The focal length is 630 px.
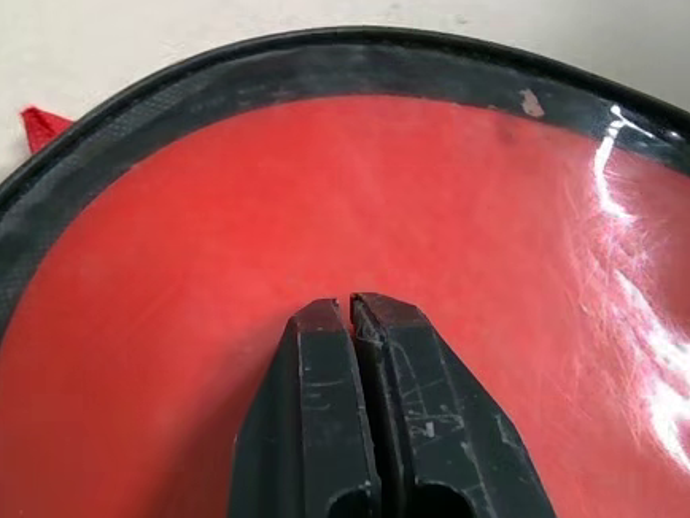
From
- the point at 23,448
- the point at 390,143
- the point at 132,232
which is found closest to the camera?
the point at 23,448

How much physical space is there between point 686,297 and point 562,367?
3.2cm

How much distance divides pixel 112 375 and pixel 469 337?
6.2cm

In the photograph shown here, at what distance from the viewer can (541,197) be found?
0.136 m

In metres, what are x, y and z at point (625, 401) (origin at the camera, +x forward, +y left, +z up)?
(0.112, -0.048, -0.024)

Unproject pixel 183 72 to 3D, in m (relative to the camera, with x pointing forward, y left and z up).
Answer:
(0.132, 0.035, 0.041)

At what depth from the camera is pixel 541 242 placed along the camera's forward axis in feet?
0.421

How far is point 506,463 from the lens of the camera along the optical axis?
6.5cm

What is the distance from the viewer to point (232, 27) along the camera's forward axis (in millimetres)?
184

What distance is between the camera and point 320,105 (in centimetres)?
14.0

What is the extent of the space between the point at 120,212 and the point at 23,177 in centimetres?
1.9

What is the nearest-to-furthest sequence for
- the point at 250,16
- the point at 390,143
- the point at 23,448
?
the point at 23,448, the point at 390,143, the point at 250,16

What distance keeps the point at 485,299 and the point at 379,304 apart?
0.029 m

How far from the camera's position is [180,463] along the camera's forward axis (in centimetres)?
9.2

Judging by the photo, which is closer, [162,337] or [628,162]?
[162,337]

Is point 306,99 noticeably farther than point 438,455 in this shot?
Yes

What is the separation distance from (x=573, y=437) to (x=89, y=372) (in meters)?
0.080

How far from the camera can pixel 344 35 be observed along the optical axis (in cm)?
14.7

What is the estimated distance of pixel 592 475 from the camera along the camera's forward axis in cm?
10.3

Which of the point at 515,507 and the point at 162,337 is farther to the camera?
the point at 162,337

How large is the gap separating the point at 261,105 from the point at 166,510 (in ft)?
0.282

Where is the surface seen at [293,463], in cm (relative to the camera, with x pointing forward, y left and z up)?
(6.3, 0.5, -2.0)

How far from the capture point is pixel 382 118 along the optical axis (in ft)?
0.462
